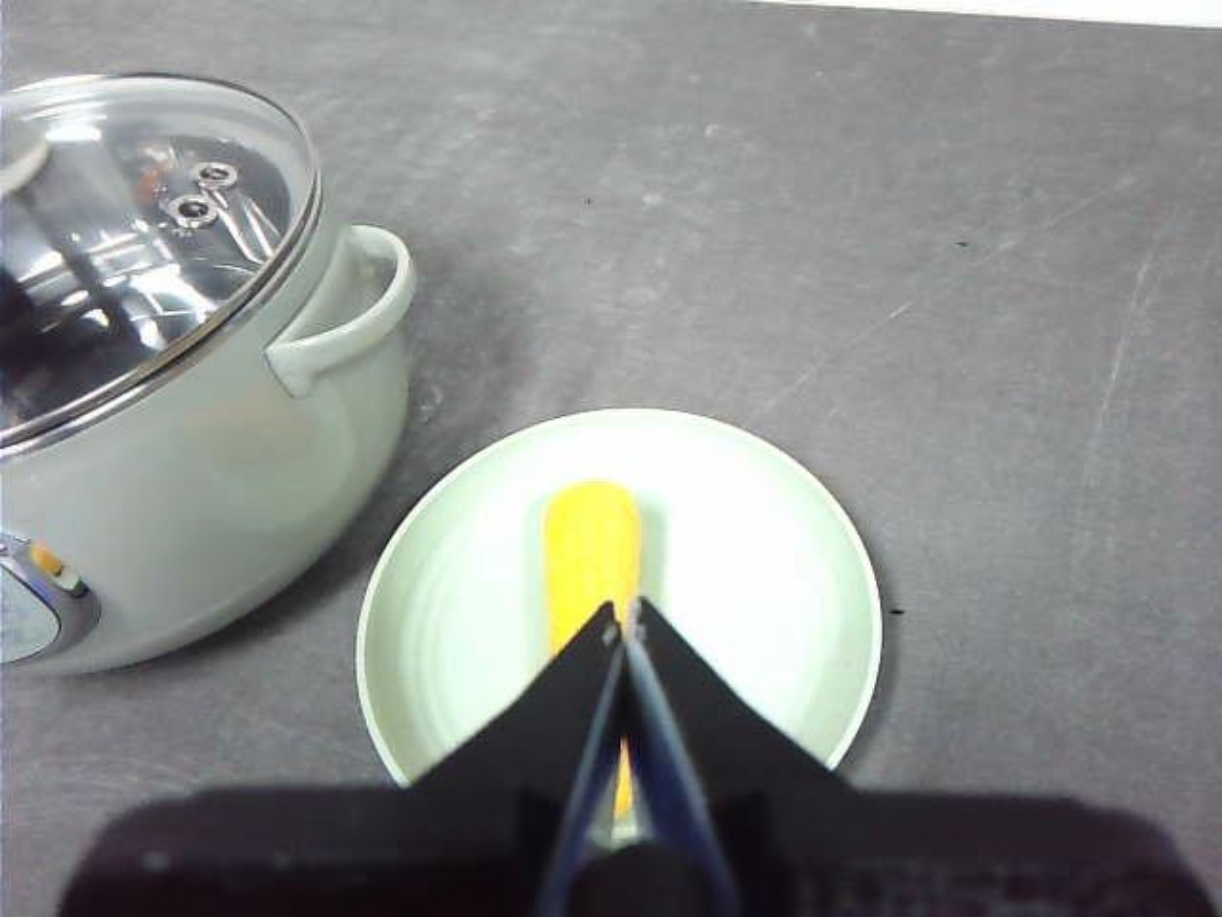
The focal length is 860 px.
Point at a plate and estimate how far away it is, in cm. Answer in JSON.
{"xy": [757, 568], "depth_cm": 36.3}
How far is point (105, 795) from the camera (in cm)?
33.1
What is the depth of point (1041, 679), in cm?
32.9
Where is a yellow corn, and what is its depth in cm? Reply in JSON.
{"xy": [592, 530], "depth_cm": 34.1}
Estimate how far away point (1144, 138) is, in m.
0.544
